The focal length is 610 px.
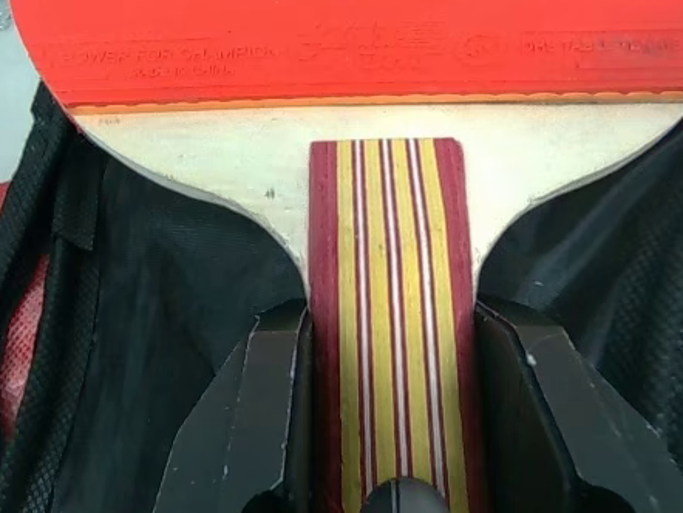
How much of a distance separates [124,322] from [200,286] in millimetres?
18

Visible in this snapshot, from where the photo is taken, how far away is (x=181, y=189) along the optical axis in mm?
108

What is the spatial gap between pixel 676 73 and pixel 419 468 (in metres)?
0.08

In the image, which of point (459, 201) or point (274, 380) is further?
point (459, 201)

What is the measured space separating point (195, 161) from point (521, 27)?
64 mm

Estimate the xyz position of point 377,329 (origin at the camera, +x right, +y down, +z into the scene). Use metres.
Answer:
(0.005, 0.010, 0.084)

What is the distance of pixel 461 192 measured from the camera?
3.94 inches

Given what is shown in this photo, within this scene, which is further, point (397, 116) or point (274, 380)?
point (397, 116)

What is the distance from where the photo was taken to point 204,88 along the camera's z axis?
10.9cm

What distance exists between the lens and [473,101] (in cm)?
10.9

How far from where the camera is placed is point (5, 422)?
0.390 ft

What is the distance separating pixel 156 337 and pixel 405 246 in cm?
5.8

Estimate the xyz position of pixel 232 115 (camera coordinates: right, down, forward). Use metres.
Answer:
(-0.020, -0.025, 0.109)

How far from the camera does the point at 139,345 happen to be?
12.2cm

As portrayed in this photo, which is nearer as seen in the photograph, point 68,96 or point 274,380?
point 274,380

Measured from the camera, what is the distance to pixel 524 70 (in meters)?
0.11

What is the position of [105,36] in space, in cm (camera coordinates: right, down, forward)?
(-4.2, -3.9, 10.5)

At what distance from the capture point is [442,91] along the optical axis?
0.11 metres

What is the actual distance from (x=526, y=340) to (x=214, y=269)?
0.07 metres

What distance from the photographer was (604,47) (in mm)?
110
